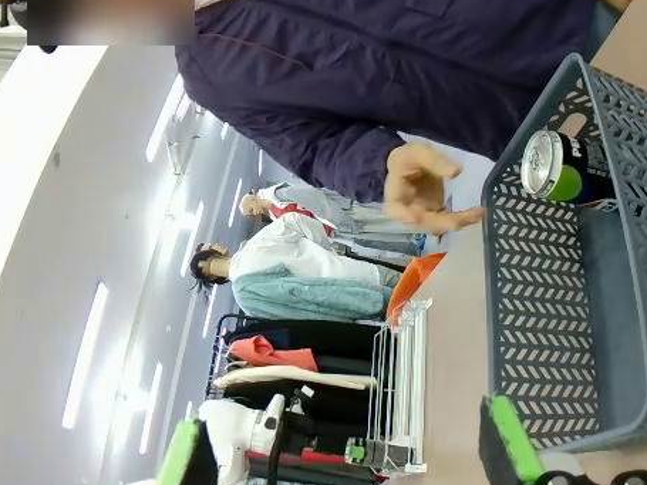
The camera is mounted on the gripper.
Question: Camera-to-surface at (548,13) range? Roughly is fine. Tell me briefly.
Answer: Estimated at 64 centimeters.

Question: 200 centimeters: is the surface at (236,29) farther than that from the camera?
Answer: no

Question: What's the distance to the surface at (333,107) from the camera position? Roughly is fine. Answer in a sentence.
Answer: The depth is 75 centimeters.

